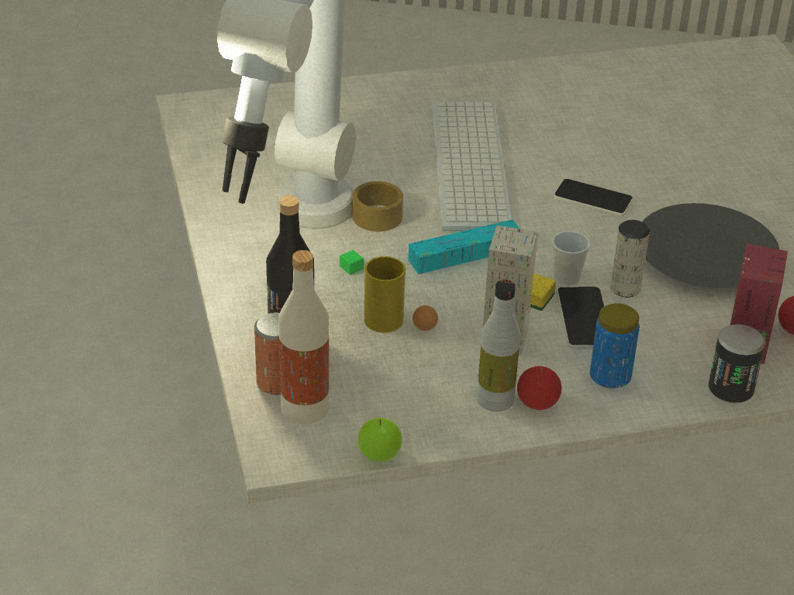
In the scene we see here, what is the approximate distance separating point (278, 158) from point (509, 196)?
45.3cm

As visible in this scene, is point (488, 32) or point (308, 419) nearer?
point (308, 419)

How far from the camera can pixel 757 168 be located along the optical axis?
10.032ft

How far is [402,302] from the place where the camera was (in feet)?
8.595

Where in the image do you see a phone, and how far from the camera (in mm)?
(580, 314), 2674 mm

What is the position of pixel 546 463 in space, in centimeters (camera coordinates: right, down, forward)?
(35.1, 39.1, 368.1)

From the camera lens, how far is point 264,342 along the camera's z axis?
7.993ft

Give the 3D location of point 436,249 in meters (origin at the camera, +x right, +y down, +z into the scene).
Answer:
(0.070, -0.085, 2.760)

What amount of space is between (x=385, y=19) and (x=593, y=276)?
2.766m

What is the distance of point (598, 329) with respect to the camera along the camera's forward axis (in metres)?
2.482

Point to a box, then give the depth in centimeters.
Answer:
[759, 290], 251.0 centimeters

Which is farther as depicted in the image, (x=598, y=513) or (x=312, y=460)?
(x=598, y=513)

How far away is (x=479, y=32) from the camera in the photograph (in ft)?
17.389

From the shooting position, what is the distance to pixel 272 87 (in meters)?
3.249

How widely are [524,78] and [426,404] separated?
3.444 feet

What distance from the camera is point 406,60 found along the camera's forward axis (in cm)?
514.0

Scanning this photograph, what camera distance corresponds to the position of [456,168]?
2.999 m

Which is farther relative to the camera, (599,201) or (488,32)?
(488,32)

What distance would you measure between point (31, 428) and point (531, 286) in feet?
5.329
